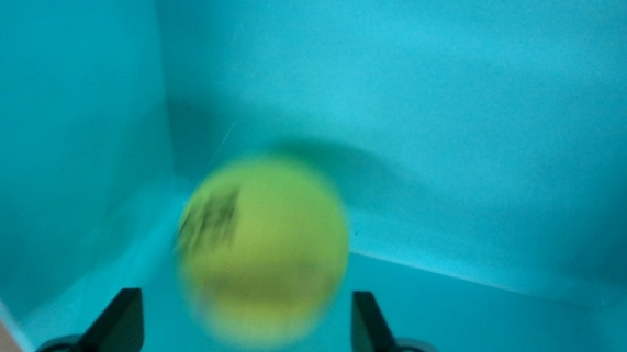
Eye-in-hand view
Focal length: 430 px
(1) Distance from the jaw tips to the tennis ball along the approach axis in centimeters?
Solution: 0.5
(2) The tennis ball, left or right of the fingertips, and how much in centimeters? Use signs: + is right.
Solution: 0.6
